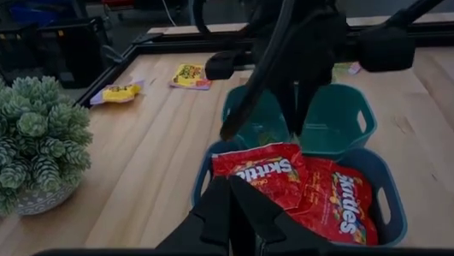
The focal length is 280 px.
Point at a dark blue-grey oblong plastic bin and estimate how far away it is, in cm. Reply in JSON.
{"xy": [360, 159], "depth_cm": 24.8}
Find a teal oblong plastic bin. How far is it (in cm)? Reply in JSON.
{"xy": [262, 130], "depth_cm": 32.0}
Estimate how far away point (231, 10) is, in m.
3.39
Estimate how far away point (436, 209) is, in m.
0.26
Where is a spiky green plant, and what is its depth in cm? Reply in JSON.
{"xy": [6, 151], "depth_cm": 22.7}
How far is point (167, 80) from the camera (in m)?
0.52
